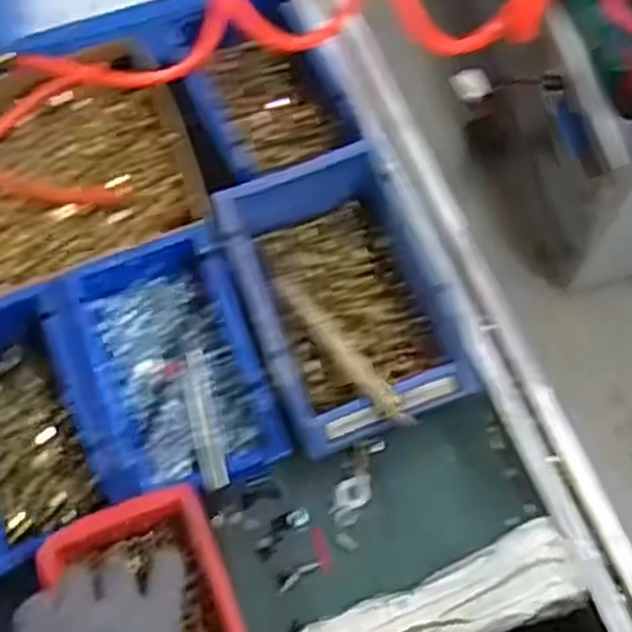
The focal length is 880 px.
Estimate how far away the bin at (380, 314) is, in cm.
59.4
